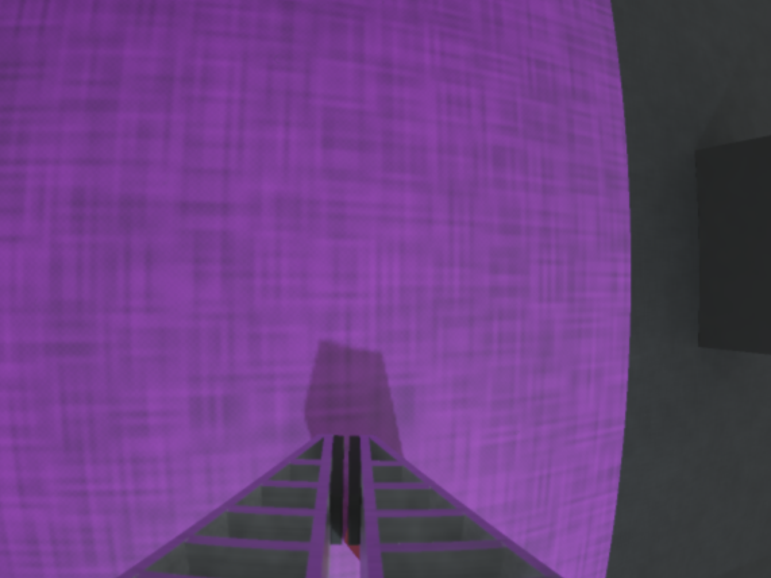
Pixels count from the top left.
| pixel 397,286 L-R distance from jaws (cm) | right by 2 |
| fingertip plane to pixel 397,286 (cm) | 12 |
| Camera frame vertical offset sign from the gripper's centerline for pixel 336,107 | up |
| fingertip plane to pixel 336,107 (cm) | 13 |
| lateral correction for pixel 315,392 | left |
